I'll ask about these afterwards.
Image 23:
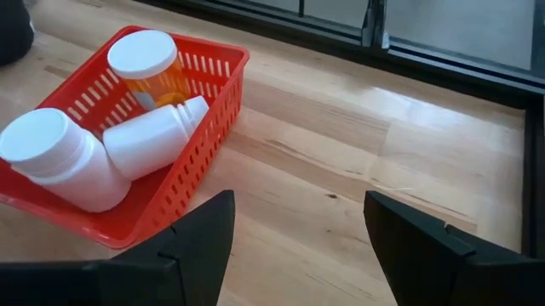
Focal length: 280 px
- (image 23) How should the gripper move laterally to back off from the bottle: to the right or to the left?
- right
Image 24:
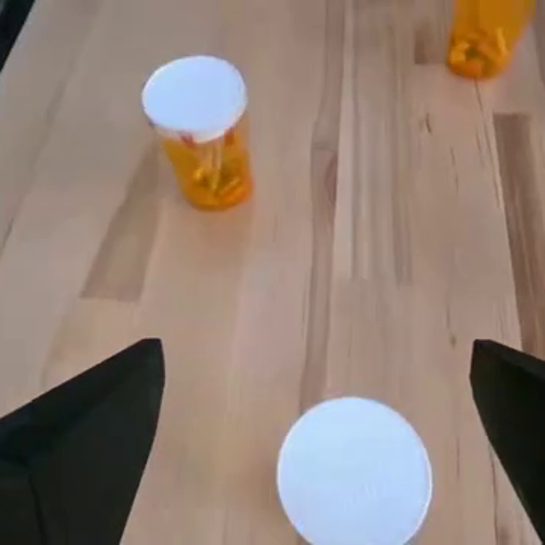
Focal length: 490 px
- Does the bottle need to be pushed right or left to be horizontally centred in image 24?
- left
